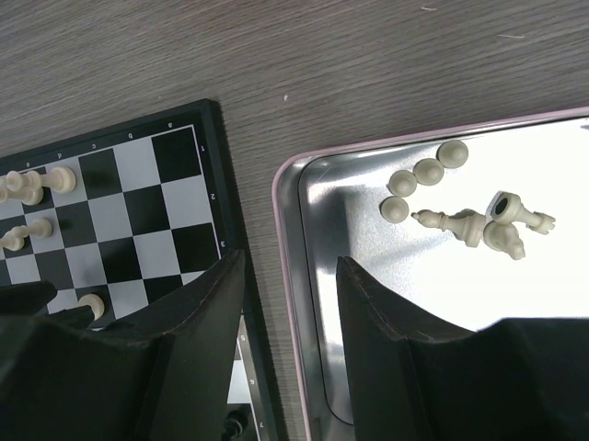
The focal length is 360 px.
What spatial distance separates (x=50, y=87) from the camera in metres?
0.275

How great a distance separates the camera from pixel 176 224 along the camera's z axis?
0.243 metres

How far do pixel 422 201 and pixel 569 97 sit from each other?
0.303 ft

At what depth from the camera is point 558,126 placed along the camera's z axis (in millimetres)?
191

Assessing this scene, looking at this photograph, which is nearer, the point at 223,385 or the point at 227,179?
the point at 223,385

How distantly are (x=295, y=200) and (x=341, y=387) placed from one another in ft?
0.424

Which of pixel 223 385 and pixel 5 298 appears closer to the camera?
pixel 223 385

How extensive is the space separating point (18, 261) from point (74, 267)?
2.16 inches

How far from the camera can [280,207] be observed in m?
0.184

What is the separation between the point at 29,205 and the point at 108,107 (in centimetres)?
9.4

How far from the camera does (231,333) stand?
120mm

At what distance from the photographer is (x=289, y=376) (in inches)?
9.94

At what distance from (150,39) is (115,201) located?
11.6 centimetres

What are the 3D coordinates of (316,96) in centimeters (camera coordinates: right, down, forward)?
(1.3, -7.8, 22.5)

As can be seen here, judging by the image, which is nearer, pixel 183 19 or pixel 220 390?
pixel 220 390

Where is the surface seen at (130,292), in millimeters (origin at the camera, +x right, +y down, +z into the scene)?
(-120, 53, 260)

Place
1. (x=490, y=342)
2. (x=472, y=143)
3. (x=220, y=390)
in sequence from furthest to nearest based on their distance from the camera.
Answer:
(x=472, y=143) → (x=220, y=390) → (x=490, y=342)

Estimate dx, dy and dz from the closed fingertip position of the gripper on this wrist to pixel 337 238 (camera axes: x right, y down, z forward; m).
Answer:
(0.029, -0.006, 0.080)

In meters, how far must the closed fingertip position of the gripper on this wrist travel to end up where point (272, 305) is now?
0.109

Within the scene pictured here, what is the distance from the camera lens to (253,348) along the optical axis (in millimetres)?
241

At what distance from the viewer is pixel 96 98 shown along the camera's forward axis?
26.6 cm

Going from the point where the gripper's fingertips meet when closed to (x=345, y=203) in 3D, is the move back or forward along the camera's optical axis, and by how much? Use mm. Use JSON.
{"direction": "forward", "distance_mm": 76}

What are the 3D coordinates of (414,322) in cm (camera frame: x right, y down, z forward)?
(2.6, 2.2, 7.8)

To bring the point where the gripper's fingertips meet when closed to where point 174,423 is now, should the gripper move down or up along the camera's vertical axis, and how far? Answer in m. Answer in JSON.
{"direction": "down", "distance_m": 0.023}

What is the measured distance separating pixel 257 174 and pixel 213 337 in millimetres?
159

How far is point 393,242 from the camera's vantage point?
0.723ft

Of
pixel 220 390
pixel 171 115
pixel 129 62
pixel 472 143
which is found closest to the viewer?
pixel 220 390
